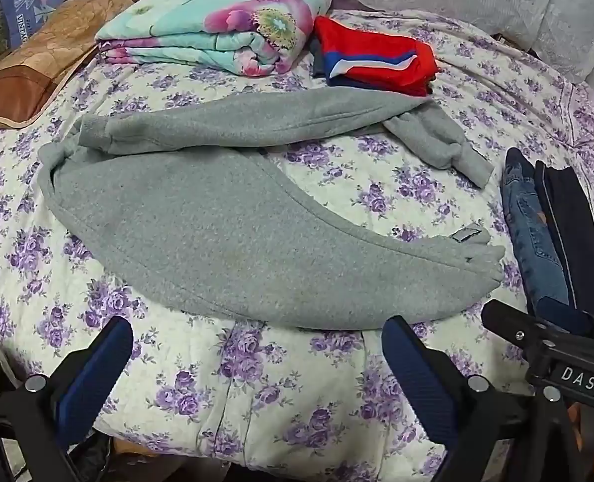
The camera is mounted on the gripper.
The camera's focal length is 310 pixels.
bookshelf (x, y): Not in view
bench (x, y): Can't see any bench
